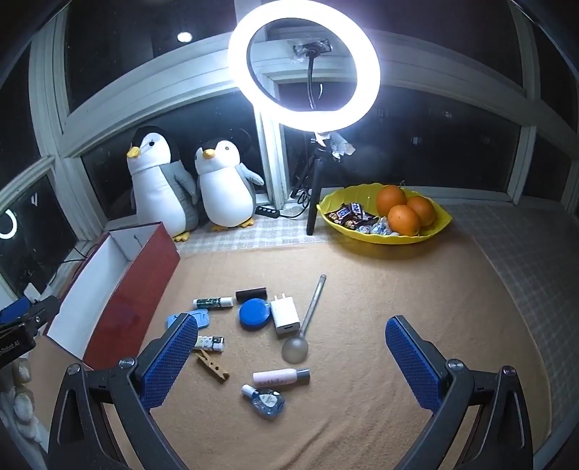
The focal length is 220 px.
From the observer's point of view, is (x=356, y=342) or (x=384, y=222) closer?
(x=356, y=342)

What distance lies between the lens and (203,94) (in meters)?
0.380

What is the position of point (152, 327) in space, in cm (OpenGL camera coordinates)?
(-24.4, -13.6, -32.5)

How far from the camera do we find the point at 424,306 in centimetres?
30.8

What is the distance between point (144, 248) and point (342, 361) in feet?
1.203

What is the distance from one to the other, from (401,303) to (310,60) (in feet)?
1.432

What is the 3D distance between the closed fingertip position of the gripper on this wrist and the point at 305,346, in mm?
183

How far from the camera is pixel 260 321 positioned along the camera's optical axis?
0.315m

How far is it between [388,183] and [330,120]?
1.048 ft

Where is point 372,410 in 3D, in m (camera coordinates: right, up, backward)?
(0.101, -0.195, -0.209)

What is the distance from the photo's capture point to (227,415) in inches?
8.67

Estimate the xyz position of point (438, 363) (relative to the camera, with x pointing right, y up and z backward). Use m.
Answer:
(0.057, -0.044, -0.065)

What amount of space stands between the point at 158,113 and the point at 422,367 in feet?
2.153

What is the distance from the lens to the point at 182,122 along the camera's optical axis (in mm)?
452

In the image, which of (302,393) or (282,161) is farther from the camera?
(282,161)

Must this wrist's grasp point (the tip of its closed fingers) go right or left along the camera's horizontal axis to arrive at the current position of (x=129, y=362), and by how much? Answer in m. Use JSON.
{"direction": "left", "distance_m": 0.064}

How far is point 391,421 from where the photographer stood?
19.2 cm

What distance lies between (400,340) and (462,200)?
70.3cm

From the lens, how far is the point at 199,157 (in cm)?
42.6

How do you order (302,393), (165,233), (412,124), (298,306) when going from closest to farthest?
(302,393)
(298,306)
(165,233)
(412,124)

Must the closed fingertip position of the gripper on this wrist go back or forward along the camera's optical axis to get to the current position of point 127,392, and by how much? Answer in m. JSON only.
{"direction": "back", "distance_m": 0.082}

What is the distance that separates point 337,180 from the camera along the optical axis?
0.572 metres

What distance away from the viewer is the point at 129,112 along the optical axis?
359 millimetres

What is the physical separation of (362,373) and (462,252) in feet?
1.134

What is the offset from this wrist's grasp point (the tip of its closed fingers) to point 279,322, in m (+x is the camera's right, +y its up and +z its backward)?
(-0.016, -0.063, -0.172)

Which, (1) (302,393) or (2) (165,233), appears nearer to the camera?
(1) (302,393)

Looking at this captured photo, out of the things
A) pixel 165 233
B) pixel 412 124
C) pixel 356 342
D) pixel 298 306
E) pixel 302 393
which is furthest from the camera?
pixel 412 124
